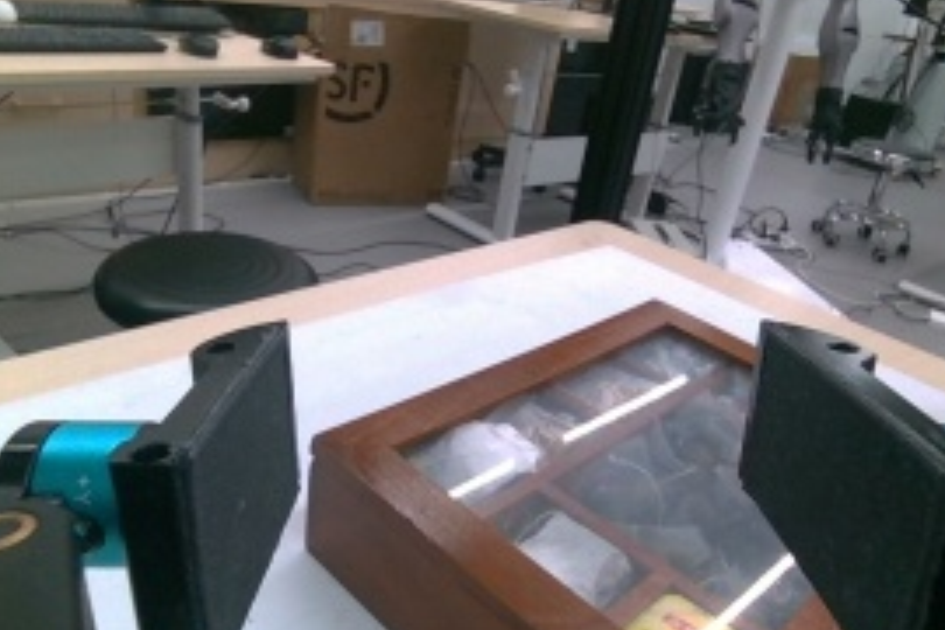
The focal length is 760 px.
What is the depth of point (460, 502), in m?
0.285
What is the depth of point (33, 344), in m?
1.696
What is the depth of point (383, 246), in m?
2.551
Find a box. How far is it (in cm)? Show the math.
Pixel: (376, 113)
Endpoints: (366, 200), (389, 16)
Size in the image = sqrt((389 - 366)^2 + (200 - 16)^2) = 185 px
Actual size: about 64.4 cm
Distance from the camera = focal length * actual size / size in the image = 760 * 64.4 / 185 = 264.6 cm
